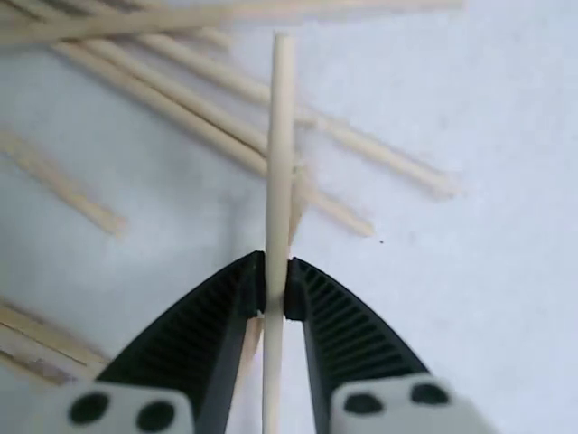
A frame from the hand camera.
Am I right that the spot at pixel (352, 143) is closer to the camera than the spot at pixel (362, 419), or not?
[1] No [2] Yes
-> 1
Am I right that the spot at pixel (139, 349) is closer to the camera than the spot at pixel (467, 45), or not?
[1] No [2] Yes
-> 2
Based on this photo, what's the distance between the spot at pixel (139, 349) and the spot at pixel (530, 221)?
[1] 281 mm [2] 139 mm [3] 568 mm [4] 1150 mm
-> 2
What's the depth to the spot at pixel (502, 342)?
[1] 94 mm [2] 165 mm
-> 2
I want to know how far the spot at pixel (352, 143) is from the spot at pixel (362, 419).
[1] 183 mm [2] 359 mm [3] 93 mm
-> 3
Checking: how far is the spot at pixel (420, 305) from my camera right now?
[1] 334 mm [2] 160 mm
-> 2
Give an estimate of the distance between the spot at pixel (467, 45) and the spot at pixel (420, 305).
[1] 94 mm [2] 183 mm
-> 1
